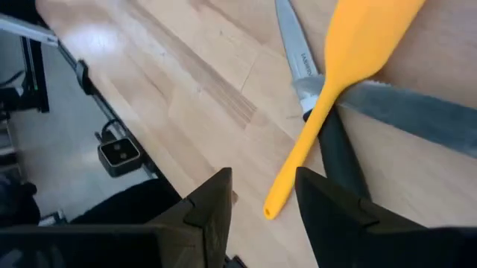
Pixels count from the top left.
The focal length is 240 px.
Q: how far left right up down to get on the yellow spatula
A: Right by 5.3 cm and up by 6.6 cm
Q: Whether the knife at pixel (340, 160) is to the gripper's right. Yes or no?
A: Yes
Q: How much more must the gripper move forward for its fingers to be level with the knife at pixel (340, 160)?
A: 4.2 cm
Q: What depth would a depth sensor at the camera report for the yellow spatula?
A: 11.5 cm
